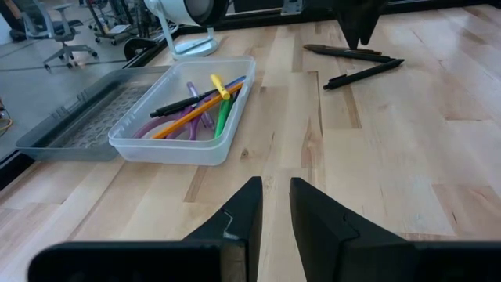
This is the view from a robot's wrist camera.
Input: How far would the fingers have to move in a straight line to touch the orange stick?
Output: around 22.2 centimetres
